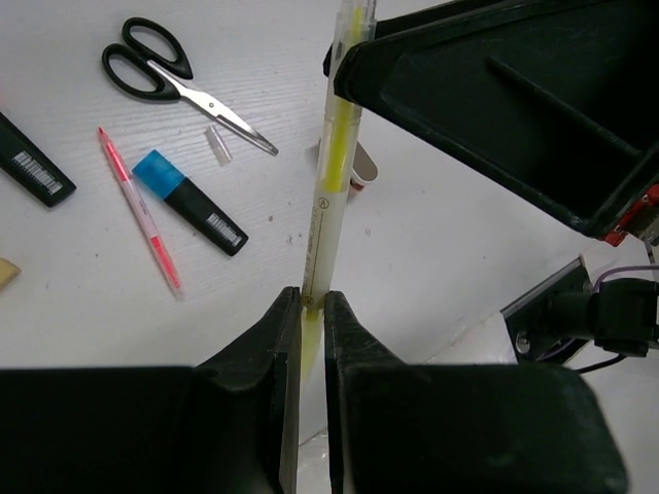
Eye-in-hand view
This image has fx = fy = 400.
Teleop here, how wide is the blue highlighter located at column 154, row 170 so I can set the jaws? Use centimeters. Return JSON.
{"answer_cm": 2.6}
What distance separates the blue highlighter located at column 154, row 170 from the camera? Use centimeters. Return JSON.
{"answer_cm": 31.4}
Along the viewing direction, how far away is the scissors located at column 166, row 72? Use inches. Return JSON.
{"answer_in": 13.0}
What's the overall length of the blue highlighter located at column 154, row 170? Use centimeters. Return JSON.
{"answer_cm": 10.4}
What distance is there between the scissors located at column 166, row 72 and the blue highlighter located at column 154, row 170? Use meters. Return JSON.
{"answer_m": 0.086}
